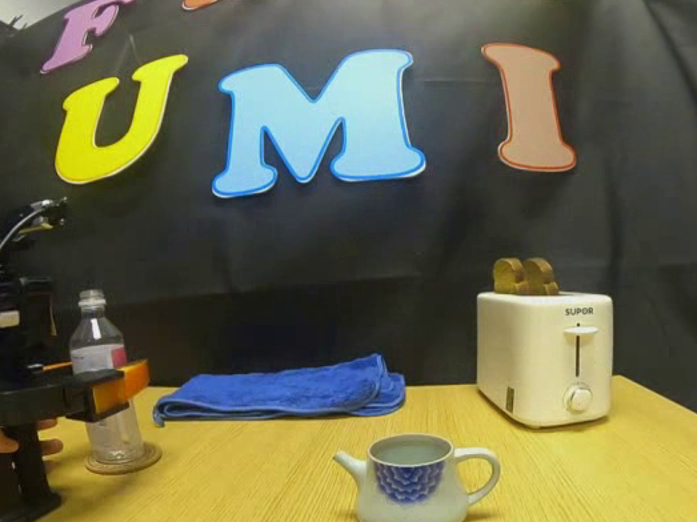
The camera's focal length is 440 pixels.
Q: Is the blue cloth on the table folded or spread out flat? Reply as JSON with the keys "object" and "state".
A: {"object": "blue cloth", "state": "folded"}
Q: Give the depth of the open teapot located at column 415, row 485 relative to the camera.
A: 22.5 centimeters
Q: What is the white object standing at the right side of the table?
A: A toaster
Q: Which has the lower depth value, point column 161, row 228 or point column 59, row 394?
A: point column 59, row 394
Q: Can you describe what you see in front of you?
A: I see a light wooden table with a small white and blue teapot, a blue cloth, a clear plastic bottle on a round coaster, and a white toaster with bread sticking out of it. Behind the table hangs a dark backdrop with large colourful letters on it, including a yellow U, a blue M and a brownish I. At the left edge, a black and orange gripper is next to the bottle.
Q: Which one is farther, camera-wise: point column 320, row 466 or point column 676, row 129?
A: point column 676, row 129
